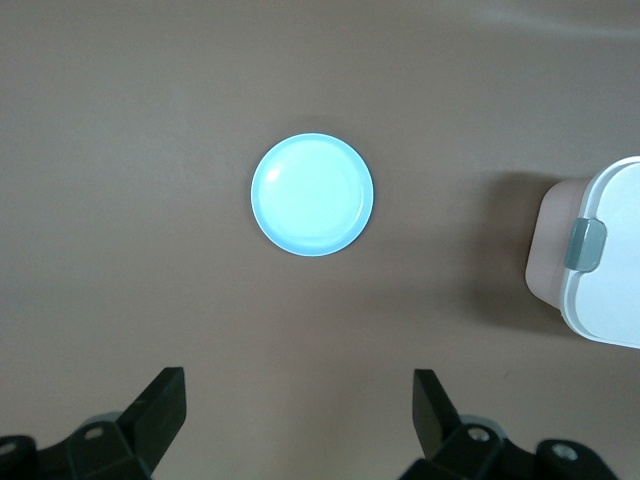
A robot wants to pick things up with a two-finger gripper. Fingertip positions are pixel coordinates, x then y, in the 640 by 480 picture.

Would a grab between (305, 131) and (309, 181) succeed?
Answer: Yes

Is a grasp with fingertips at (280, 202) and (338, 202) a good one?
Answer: No

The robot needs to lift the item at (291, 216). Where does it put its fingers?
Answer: [[249, 189], [305, 197]]

